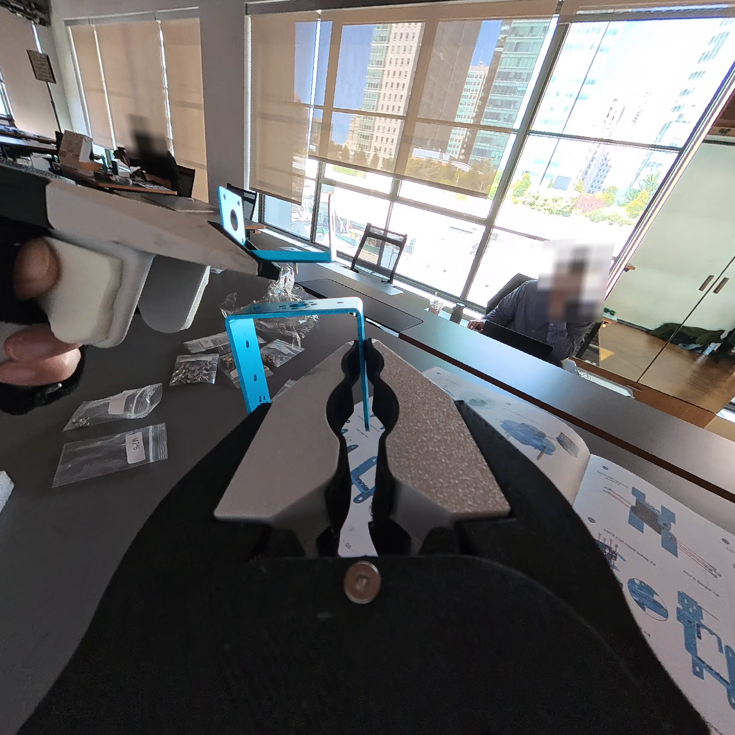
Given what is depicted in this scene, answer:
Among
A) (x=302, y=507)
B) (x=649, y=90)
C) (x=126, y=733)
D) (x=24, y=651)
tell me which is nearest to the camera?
(x=126, y=733)

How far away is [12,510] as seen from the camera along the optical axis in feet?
0.586

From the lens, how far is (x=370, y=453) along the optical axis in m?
0.269

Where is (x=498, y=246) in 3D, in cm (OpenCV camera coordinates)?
(136.0, -125.7, 320.9)

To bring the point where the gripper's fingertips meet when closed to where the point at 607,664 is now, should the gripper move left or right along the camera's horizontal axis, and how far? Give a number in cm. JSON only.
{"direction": "right", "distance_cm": 3.4}

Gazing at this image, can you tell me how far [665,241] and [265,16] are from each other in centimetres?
492.9

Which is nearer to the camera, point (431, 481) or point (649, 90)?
point (431, 481)

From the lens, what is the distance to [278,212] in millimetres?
4855

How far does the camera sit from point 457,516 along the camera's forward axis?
0.064 m

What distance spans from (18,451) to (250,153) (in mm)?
5566

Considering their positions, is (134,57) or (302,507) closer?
(302,507)

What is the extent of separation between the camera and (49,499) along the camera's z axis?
0.188m

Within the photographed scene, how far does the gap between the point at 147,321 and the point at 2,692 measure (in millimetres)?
162

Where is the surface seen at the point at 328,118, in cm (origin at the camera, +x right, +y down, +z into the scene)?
(-47.7, -305.7, 378.6)

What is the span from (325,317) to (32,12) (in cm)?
889.3

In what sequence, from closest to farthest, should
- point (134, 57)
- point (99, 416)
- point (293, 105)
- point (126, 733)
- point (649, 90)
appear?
point (126, 733) → point (99, 416) → point (649, 90) → point (293, 105) → point (134, 57)

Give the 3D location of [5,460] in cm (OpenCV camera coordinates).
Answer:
(-23.8, 6.1, 20.3)

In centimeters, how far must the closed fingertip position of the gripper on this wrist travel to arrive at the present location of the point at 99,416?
23.6

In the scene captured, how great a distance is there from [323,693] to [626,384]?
3.083 metres

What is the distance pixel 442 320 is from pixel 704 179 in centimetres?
251.3

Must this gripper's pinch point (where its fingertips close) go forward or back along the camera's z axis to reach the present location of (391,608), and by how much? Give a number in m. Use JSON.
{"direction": "back", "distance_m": 0.106}

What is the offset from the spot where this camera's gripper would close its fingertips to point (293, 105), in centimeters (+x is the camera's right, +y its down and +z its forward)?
(-93.5, -331.8, 376.7)

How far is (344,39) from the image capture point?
3364 mm

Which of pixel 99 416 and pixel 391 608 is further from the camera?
pixel 99 416

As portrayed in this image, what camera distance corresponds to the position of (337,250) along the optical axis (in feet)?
14.338

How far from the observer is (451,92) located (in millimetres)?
3001

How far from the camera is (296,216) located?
15.345 feet
